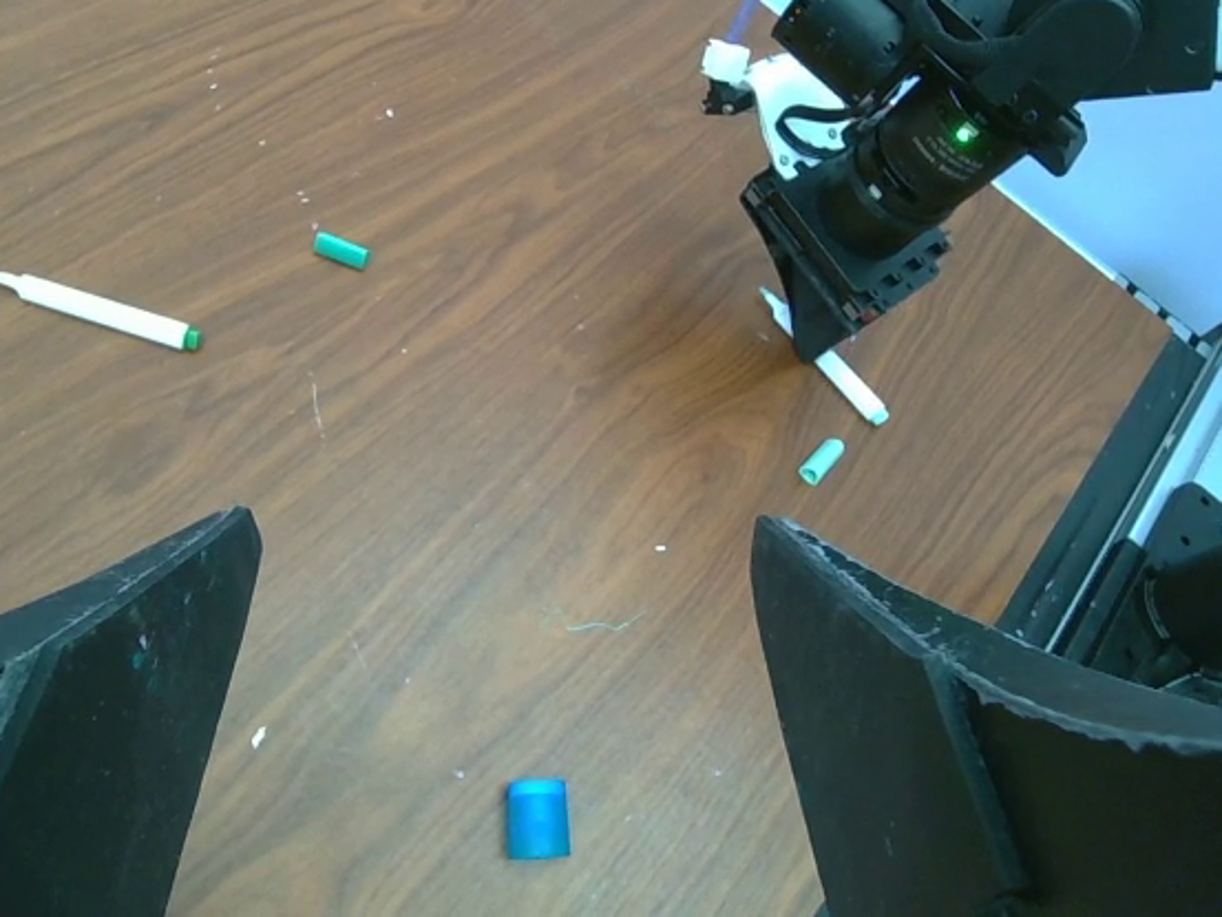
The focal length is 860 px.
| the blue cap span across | 3 cm |
